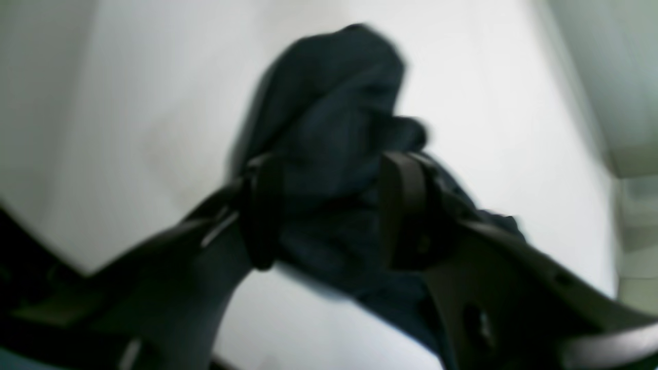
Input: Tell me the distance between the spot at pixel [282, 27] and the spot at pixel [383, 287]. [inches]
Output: 9.5 inches.
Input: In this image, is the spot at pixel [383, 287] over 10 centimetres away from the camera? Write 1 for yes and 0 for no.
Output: 1
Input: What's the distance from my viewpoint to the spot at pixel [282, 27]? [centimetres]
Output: 23.6 centimetres.
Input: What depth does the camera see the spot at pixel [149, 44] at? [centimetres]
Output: 18.2 centimetres.
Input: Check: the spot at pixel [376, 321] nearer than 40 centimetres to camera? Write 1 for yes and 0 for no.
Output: 1
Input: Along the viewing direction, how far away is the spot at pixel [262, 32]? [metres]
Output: 0.225 metres.
